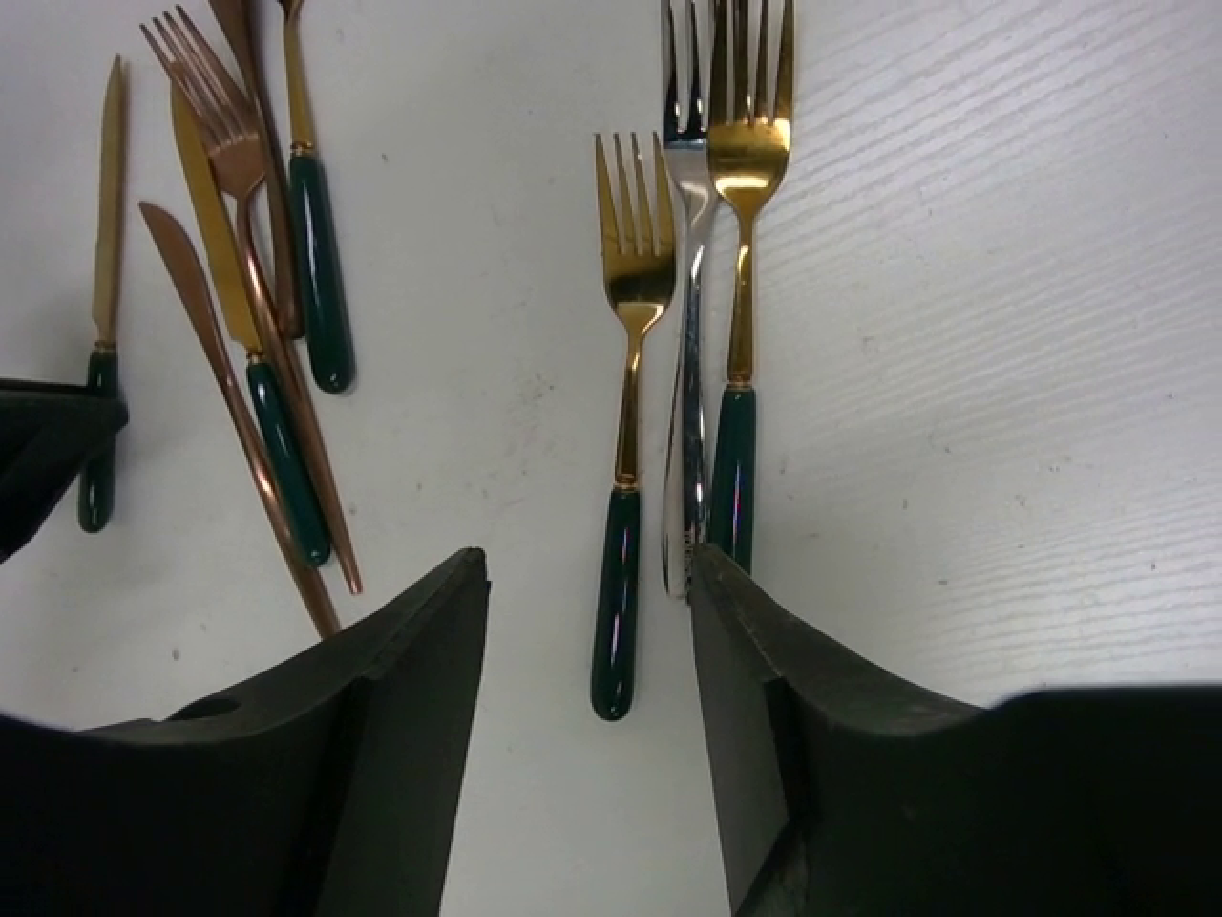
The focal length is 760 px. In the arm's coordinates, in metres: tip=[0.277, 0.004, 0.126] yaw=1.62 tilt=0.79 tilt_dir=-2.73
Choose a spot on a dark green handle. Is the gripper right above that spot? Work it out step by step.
Dark green handle: pixel (319, 285)
Spot straight below the gripper: (705, 480)
Offset right in the picture ≈ -0.140 m
Offset up in the picture ≈ 0.067 m
Picture right, in the arm's axes = (cos(yaw), sin(yaw)) = (cos(1.62), sin(1.62)) = (-0.049, 0.999)
Picture up, in the arm's axes = (-sin(yaw), cos(yaw)) = (-0.999, -0.049)
Move = offset right * picture right + offset up * picture up = -0.140 * (-0.049, 0.999) + 0.067 * (-0.999, -0.049) = (-0.060, -0.143) m
Goal = tip + move = (0.277, 0.004) + (-0.060, -0.143) = (0.217, -0.139) m
Length of the move = sqrt((-0.060)^2 + (-0.143)^2) = 0.155 m
Lined up (within 0.02 m)? 0.155 >= 0.02, so no
